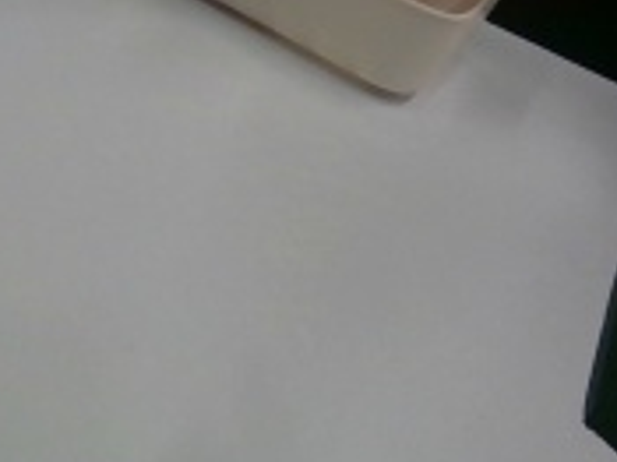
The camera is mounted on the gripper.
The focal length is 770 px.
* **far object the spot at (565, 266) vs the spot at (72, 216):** the spot at (565, 266)
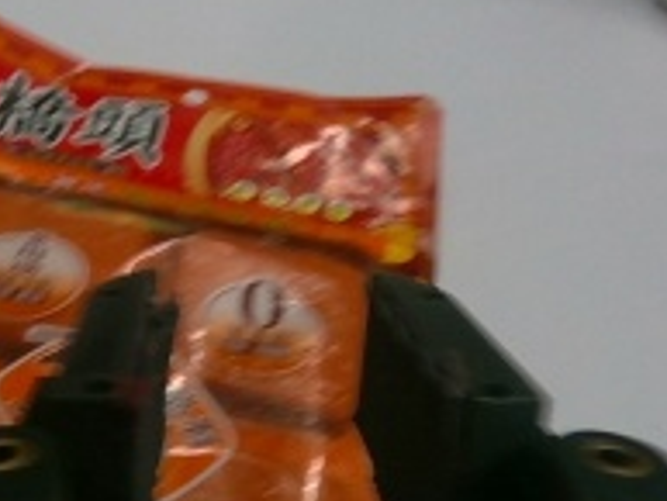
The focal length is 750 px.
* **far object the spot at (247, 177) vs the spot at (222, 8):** the spot at (222, 8)
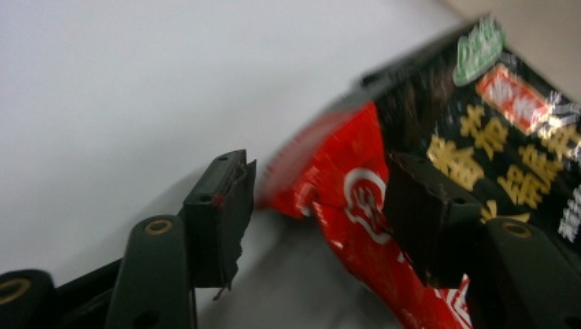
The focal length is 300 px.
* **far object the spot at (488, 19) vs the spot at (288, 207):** the spot at (488, 19)
